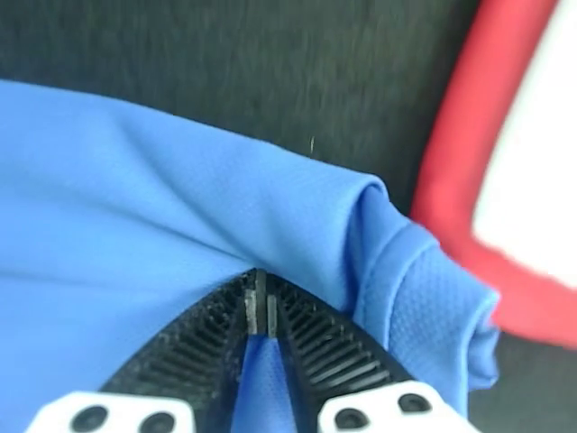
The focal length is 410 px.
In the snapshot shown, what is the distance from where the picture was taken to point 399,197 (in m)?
0.126

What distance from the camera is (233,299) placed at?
11.4 centimetres

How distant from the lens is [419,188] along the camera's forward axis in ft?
0.401

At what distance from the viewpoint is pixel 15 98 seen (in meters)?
0.113

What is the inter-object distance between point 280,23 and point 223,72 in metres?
0.021

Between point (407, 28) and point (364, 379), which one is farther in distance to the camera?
point (407, 28)

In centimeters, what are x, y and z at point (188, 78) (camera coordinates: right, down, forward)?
(-2.7, -3.8, 11.9)

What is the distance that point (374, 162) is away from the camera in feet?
0.408

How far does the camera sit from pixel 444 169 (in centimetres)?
11.6

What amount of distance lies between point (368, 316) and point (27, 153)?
3.97 inches

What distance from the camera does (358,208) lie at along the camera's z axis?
114 millimetres

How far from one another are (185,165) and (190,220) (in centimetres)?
1.6

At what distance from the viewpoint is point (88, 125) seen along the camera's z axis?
0.111 m

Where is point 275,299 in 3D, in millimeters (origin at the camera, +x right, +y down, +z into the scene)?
(-2, 26, 117)

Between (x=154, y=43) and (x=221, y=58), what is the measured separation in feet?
0.063

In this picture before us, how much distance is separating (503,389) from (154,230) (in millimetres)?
126

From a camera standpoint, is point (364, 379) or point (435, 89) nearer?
point (364, 379)

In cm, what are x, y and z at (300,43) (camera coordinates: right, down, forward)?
(0.5, -4.8, 11.8)

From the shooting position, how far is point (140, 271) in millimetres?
121

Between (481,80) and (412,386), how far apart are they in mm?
81
